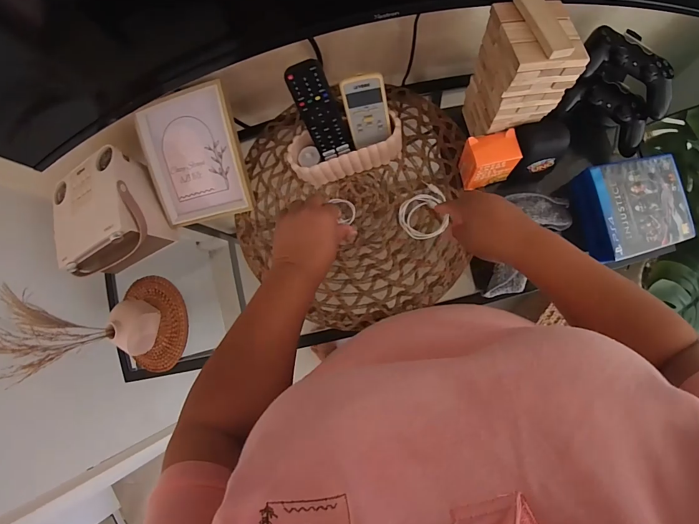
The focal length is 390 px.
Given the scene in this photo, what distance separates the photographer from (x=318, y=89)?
0.437m

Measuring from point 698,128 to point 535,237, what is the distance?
1.751ft

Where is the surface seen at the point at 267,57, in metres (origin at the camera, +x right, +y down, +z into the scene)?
(-0.127, -0.285, 0.479)

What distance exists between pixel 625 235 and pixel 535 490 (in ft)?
1.416

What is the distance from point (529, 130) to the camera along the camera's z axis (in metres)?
0.430

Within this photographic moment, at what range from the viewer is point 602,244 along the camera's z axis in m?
0.442

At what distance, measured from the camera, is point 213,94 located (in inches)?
18.55

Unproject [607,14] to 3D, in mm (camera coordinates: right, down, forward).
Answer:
(402, -430, 432)

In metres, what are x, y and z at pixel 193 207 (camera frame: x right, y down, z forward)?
(-0.251, -0.085, 0.570)

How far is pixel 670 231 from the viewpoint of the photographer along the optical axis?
0.406 metres

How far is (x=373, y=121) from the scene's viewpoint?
0.489 metres

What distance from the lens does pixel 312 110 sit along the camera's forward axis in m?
0.460

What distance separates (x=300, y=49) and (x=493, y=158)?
0.299m

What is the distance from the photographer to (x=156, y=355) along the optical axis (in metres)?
0.587

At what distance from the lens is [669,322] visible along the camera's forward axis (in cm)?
25.9

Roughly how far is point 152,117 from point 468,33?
0.467 m

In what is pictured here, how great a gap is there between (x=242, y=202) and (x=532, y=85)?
1.386ft

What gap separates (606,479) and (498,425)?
0.202 feet
